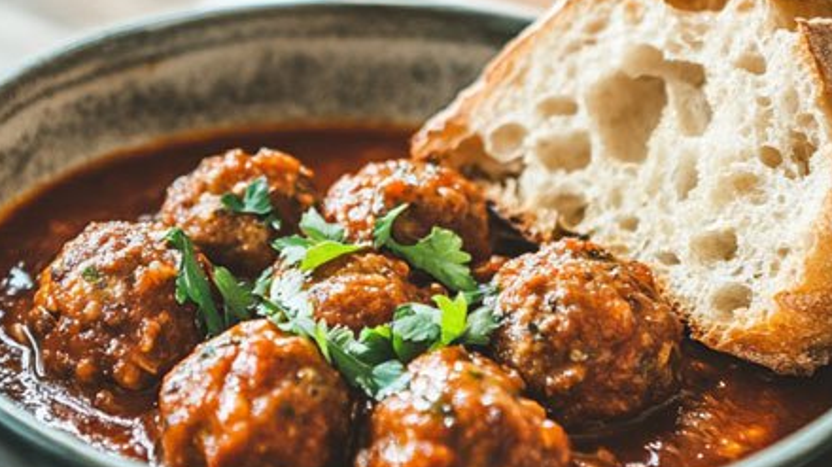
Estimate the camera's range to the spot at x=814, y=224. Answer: 66.5 centimeters.
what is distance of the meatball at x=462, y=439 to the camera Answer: 60.2 centimeters.
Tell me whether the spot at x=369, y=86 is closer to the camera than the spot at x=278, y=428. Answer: No.
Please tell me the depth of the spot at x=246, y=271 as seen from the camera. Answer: 69.0 centimeters.
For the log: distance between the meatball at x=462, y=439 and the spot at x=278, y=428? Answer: 3.7 centimeters.
